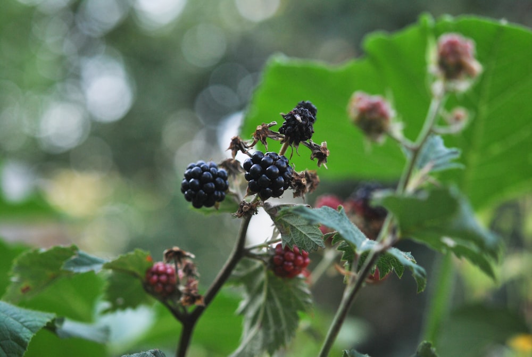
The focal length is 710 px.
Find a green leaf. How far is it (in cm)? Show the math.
Pixel: (362, 243)
Endpoints: (287, 208), (425, 281)
Span in pixels = sqrt((425 - 287)^2 + (281 - 208)^2) = 156 px
Actual span: about 5.7 cm
Depth = focal length * actual span / span in pixels = 710 * 5.7 / 156 = 25.9 cm
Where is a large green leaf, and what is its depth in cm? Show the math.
Pixel: (443, 225)
Endpoints: (381, 193), (498, 254)
Span in pixels = sqrt((498 - 381)^2 + (254 - 193)^2) = 132 px
Actual span: about 4.4 cm
Depth = focal length * actual span / span in pixels = 710 * 4.4 / 132 = 23.7 cm
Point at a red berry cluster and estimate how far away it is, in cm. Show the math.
Pixel: (289, 261)
Endpoints: (272, 262), (309, 260)
Span in pixels = sqrt((309 - 272)^2 + (262 - 260)^2) = 37 px
Actual span: about 1.5 cm
Depth = focal length * actual span / span in pixels = 710 * 1.5 / 37 = 28.8 cm
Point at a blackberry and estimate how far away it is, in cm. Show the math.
Pixel: (267, 174)
Endpoints: (244, 160), (288, 187)
Span in pixels = sqrt((288 - 244)^2 + (187 - 160)^2) = 52 px
Actual span: about 1.9 cm
Depth = focal length * actual span / span in pixels = 710 * 1.9 / 52 = 25.9 cm
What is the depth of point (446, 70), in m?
0.410
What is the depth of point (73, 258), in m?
0.294
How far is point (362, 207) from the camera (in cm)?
37.5
